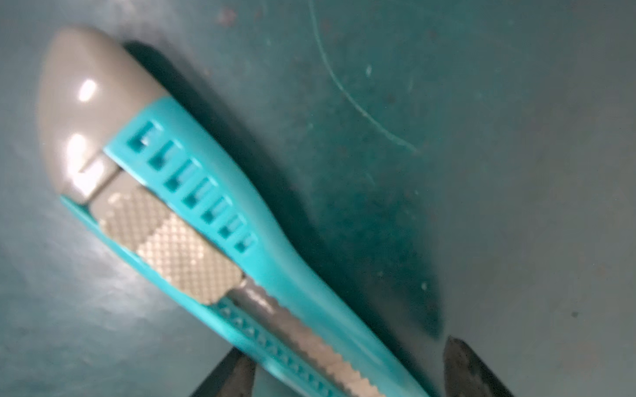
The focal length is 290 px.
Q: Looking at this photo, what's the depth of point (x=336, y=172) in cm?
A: 8 cm
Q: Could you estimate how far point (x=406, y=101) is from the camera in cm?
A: 7 cm
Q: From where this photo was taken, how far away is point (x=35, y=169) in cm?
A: 8 cm
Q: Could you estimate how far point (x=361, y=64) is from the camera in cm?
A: 7 cm
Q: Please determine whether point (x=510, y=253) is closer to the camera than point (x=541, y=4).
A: no
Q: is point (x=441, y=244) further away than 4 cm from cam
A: yes
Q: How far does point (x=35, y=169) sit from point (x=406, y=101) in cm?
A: 10 cm
